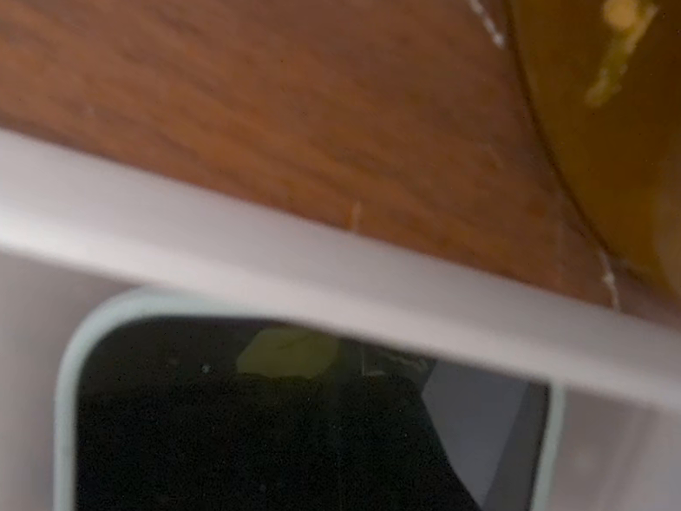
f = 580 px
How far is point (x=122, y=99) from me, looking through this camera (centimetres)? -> 8.5 centimetres or so.
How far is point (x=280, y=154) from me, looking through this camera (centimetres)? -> 9.5 centimetres or so.
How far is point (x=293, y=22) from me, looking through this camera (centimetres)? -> 9.3 centimetres or so.
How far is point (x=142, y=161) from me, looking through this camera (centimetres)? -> 8.7 centimetres or so.
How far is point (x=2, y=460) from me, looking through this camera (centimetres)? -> 8.3 centimetres or so.
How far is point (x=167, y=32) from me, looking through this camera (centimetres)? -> 8.7 centimetres or so.
